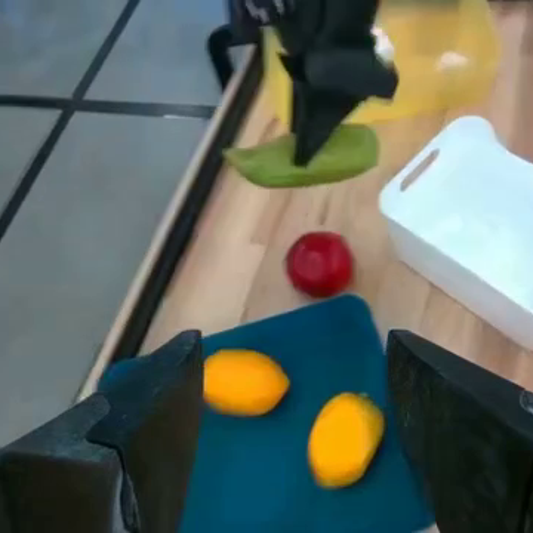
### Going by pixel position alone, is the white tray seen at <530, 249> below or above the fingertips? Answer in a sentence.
The white tray seen at <530, 249> appears above the fingertips in the camera image.

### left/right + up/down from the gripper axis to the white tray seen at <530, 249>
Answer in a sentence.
In the gripper's frame, pointing the fingers straight at the white tray seen at <530, 249> calls for a shift of 25.6 cm to the right and 8.0 cm down.

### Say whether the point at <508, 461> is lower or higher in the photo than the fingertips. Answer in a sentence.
The point at <508, 461> is lower in the photo.

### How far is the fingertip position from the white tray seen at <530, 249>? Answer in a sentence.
The gap from the gripper tips to the white tray seen at <530, 249> is around 43.3 cm.

